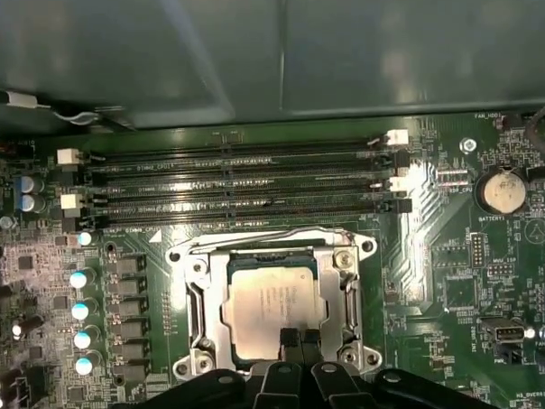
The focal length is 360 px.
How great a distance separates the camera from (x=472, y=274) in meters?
0.174

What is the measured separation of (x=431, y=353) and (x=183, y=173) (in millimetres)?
151

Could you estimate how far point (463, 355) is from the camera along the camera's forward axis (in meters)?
0.174

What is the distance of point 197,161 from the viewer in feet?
0.571

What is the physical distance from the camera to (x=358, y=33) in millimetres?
92

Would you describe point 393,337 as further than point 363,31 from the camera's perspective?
Yes

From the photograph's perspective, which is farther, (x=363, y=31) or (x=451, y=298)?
(x=451, y=298)

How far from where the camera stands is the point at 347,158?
17.2 cm

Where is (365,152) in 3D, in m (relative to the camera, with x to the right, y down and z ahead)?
(0.045, -0.025, 0.171)

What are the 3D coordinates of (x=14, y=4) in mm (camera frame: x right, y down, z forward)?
(-55, -43, 76)

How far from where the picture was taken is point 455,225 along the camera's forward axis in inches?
6.84

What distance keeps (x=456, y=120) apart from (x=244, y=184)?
0.108 metres

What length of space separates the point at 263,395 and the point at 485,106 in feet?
0.533

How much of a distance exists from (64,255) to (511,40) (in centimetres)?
20.0

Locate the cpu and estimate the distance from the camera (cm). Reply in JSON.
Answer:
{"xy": [272, 304], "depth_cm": 16.7}

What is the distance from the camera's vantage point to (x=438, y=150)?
17.4 centimetres

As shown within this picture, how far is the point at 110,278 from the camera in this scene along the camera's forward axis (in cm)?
17.6
